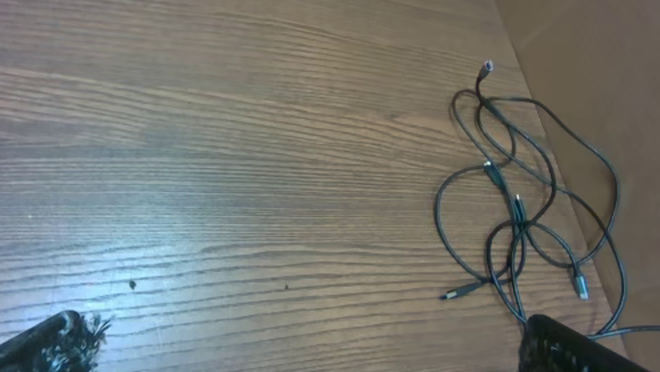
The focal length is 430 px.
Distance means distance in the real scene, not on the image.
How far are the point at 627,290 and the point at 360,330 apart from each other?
1.154 ft

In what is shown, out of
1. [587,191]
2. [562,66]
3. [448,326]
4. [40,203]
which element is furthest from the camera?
[562,66]

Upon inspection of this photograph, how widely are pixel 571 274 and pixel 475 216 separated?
0.143 m

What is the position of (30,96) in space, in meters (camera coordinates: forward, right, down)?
(0.373, -0.269, -0.080)

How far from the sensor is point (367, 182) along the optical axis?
1.565 feet

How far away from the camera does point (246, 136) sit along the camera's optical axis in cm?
44.2

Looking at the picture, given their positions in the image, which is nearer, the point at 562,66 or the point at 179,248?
the point at 179,248

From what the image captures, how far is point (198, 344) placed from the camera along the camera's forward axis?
1.137 ft

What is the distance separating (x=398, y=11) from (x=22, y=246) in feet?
1.772

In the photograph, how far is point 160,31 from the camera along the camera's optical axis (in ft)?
1.490

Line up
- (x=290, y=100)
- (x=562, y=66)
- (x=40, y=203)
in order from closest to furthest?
(x=40, y=203), (x=290, y=100), (x=562, y=66)

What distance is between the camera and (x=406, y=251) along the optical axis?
0.459 meters

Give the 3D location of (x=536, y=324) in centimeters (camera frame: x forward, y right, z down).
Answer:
(9.1, 4.3, 2.9)

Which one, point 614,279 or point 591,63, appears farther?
point 591,63

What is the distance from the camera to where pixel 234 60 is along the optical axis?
18.70 inches

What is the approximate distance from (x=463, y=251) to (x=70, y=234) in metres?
0.389

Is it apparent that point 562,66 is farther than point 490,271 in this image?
Yes

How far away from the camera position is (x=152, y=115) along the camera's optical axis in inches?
16.18

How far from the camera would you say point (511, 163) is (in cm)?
57.9

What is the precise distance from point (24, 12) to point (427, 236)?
46.8 centimetres

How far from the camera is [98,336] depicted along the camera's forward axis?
32.1 cm

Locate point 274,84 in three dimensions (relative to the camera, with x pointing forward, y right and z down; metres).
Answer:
(0.483, -0.063, -0.114)

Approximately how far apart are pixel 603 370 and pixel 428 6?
2.192 feet
